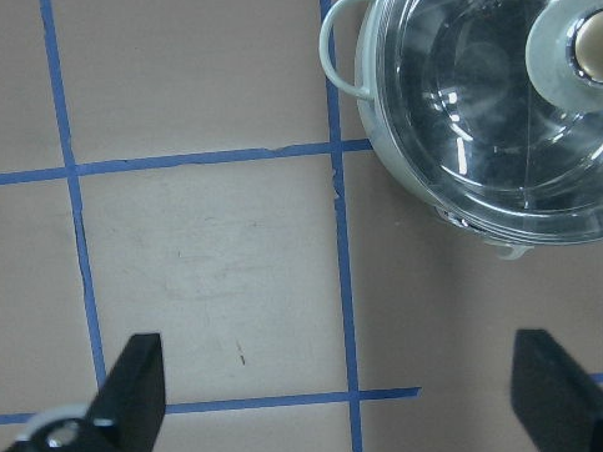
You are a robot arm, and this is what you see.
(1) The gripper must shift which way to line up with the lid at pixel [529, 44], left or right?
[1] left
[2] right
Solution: 2
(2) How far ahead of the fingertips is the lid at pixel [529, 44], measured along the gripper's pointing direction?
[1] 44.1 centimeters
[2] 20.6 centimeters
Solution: 2
